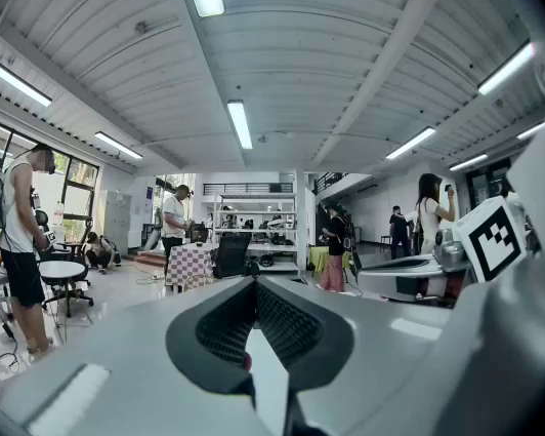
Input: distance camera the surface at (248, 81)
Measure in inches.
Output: 60 in
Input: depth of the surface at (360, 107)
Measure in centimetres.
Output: 180 cm
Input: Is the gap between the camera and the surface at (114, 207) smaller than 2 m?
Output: No
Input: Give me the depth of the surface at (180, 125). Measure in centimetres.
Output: 224 cm
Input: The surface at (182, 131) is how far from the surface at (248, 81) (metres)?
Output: 1.72 m
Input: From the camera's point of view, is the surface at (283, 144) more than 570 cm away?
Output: No
